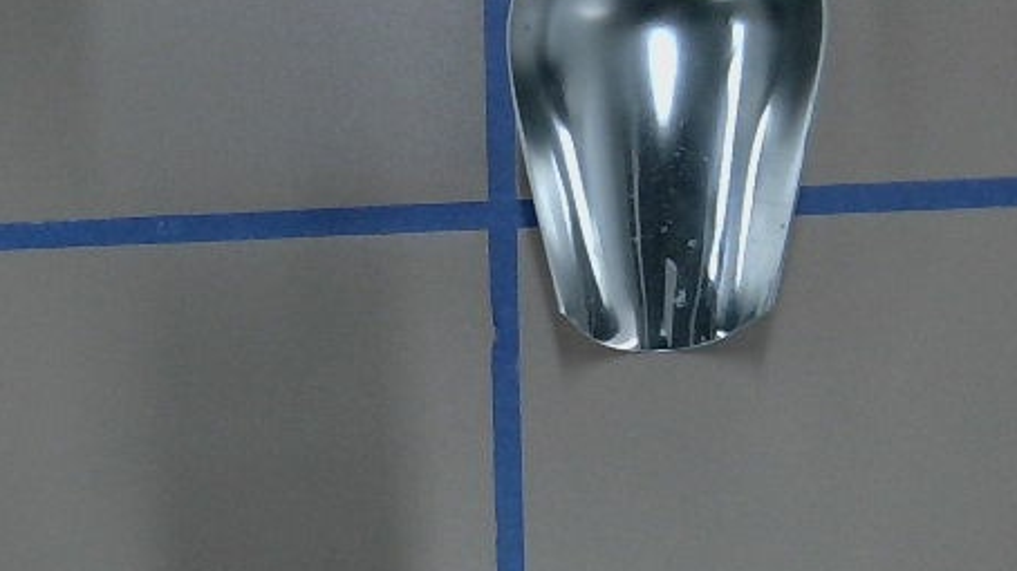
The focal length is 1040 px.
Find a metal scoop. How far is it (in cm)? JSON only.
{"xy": [666, 14], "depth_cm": 31.1}
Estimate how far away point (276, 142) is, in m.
0.372
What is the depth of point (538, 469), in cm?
36.3
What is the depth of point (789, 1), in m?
0.310
